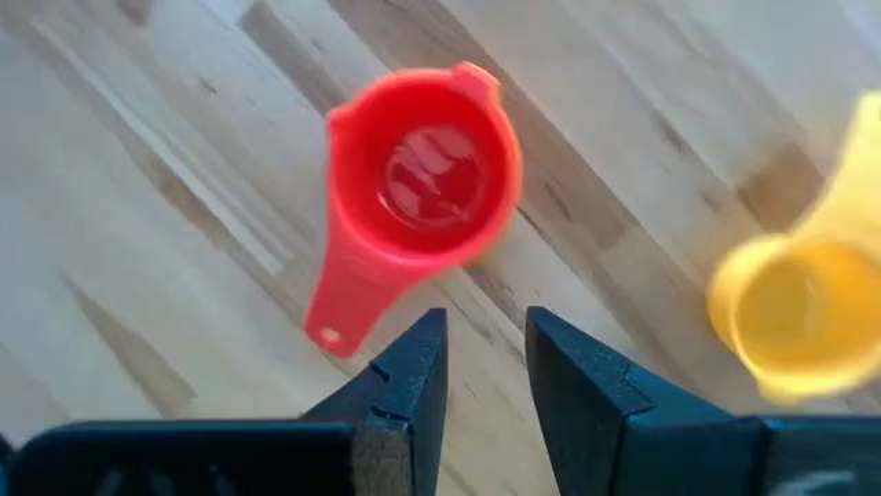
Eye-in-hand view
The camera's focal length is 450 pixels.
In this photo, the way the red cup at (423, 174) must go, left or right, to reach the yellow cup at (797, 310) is right.
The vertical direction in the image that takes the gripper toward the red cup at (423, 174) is up.
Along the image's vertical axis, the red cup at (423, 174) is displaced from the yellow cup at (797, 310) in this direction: up.
